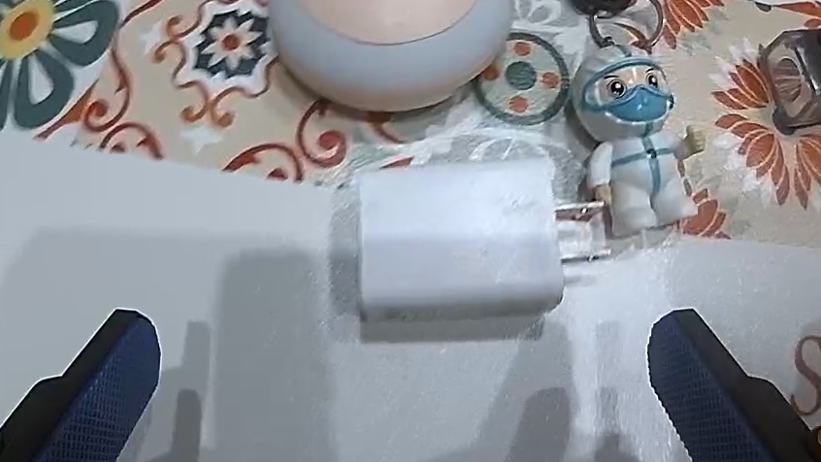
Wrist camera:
- Which side of the small figure keychain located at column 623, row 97 is the white charger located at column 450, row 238 on in the image, left or right?
- left
- From this view, does the white charger appear narrower than 0.09 m?
- yes
- Image-space vertical direction needed to move the white charger onto the small figure keychain: up or down?
- up
